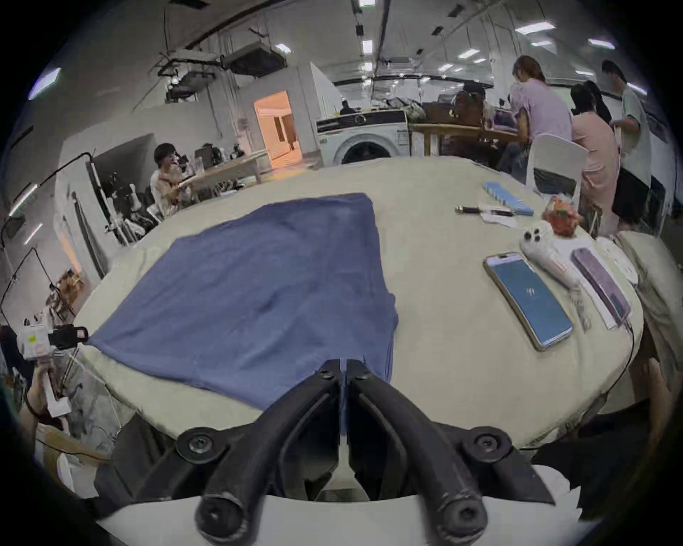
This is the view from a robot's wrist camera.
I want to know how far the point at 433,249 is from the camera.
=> About 28.7cm.
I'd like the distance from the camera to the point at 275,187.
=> About 84.4cm.
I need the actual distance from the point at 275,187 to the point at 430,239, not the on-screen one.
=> About 77.8cm.
